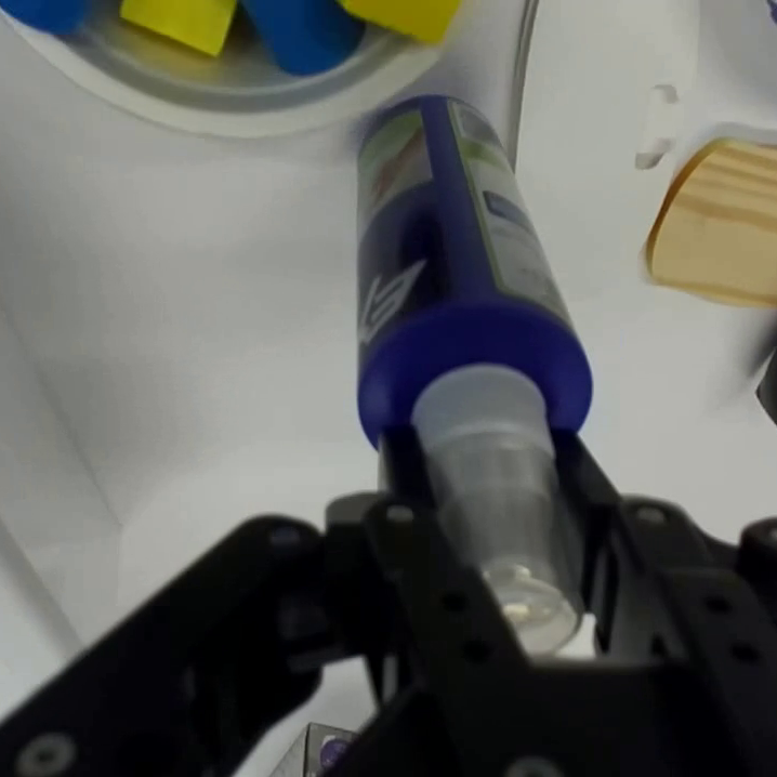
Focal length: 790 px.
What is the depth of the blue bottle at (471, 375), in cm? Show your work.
Real span ≈ 4.8 cm
Opposite edges: (359, 375), (591, 375)
Apparent span = 591 − 359 = 232 px
Depth = focal length × real span / apparent span = 790 × 4.8 / 232 = 16.3 cm
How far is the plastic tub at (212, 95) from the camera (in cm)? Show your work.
Real span ≈ 11.5 cm
Opposite edges: (41, 54), (396, 93)
Apparent span = √((396 − 41)² + (93 − 54)²) = 357 px
Depth = focal length × real span / apparent span = 790 × 11.5 / 357 = 25.4 cm
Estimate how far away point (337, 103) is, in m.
0.27
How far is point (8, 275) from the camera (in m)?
0.32
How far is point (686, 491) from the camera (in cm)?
39.9
